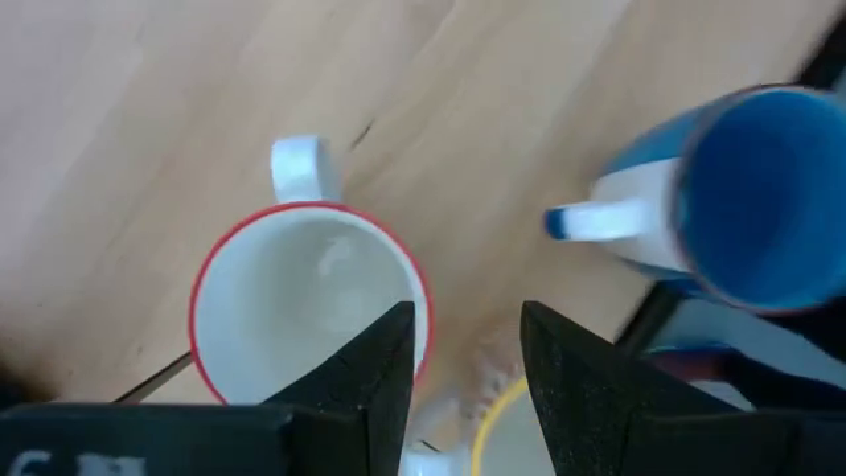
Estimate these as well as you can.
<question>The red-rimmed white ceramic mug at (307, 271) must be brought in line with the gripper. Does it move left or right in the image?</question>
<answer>Right</answer>
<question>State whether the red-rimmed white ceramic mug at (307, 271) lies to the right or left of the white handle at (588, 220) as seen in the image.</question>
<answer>Left</answer>
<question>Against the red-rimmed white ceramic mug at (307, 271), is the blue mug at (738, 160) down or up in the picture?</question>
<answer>Up</answer>
